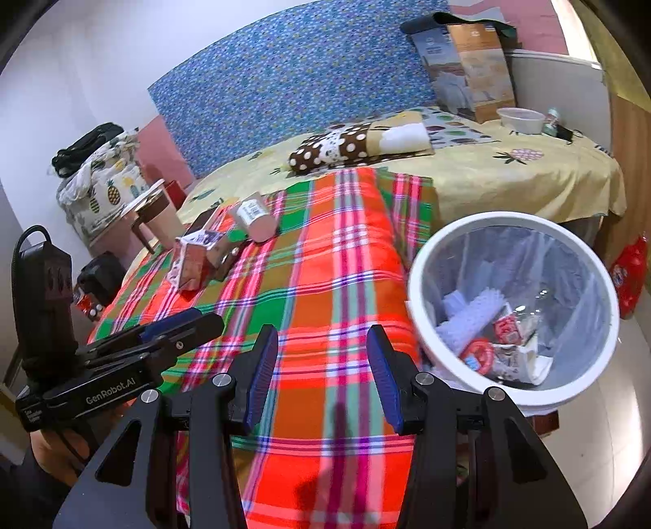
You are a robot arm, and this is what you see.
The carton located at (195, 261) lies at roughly 0.336 m from the camera.
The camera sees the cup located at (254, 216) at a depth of 0.360 m.
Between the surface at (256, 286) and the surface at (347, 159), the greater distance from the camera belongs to the surface at (347, 159).
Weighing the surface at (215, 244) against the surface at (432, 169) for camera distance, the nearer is the surface at (215, 244).
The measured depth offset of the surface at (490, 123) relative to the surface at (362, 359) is 0.588 m.
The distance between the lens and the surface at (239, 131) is 1.317 m.
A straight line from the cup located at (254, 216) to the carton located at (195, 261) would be 0.111 m long.
